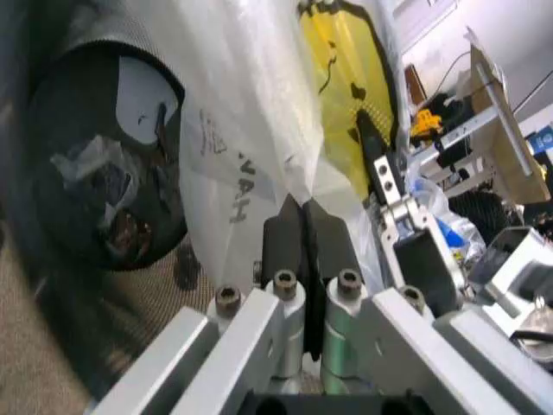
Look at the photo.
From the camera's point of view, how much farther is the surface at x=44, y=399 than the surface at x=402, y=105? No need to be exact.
~16 cm

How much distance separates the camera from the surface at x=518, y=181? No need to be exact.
~154 cm

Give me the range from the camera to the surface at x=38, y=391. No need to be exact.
~35 cm

